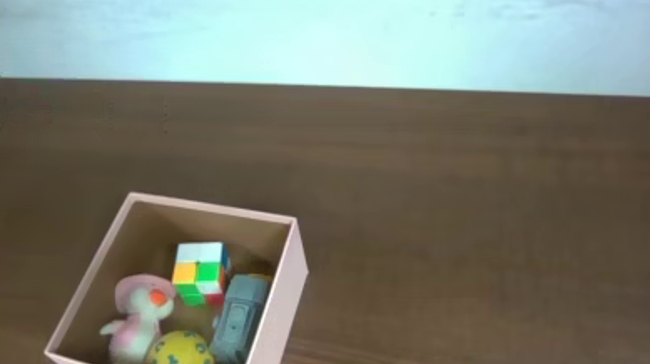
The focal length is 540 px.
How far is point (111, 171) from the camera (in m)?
0.746
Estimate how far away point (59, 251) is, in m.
0.677
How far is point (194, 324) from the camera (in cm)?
58.6
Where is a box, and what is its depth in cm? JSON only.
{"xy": [161, 222], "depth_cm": 60.5}
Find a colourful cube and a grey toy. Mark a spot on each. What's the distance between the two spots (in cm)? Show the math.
Colourful cube: pixel (201, 271), depth ≈ 56.6 cm
Grey toy: pixel (249, 288), depth ≈ 52.0 cm
Difference in the image plane ≈ 5.4 cm
Depth difference = 56.6 − 52.0 = 4.6 cm
Total distance = √(difference in the image plane² + depth difference²) = √(5.4² + 4.6²) = 7.1 cm
